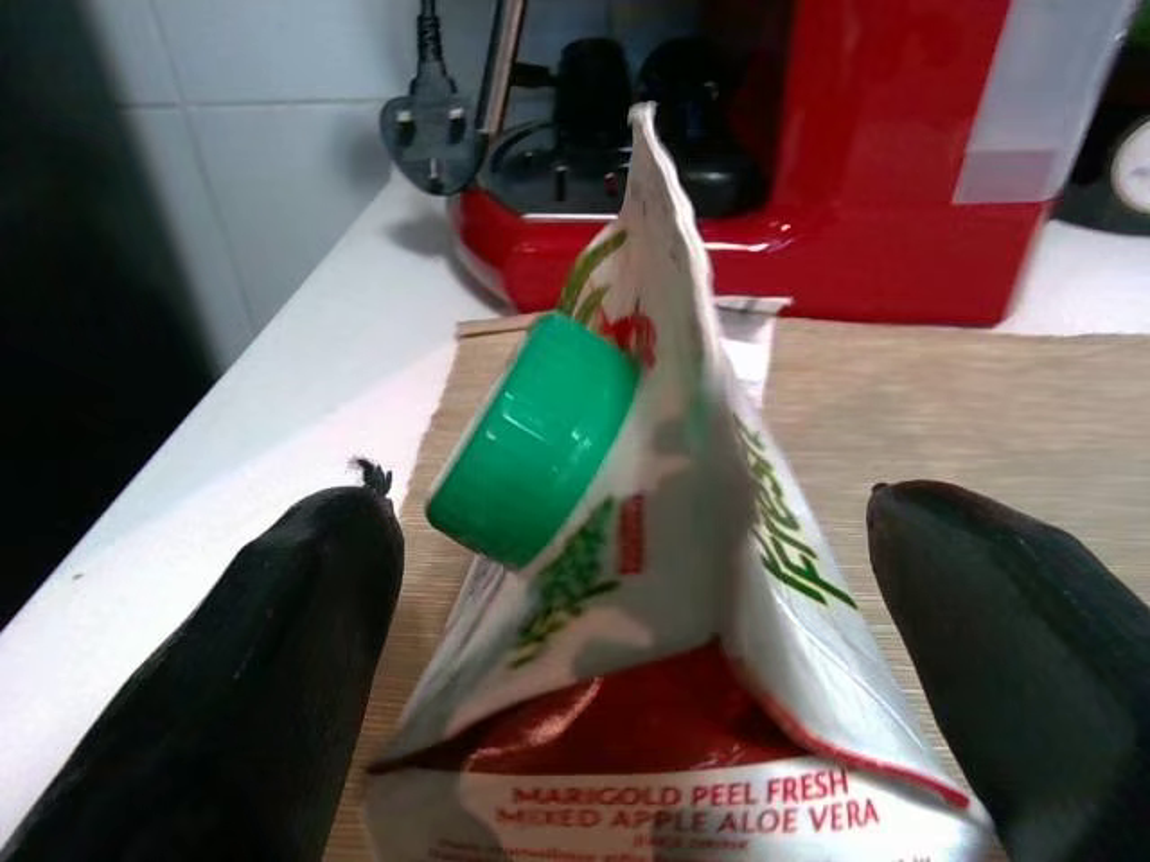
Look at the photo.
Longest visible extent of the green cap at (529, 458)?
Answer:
approx. 3.3 cm
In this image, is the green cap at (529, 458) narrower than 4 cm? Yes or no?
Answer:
yes
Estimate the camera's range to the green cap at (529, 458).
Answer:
approx. 9.2 cm
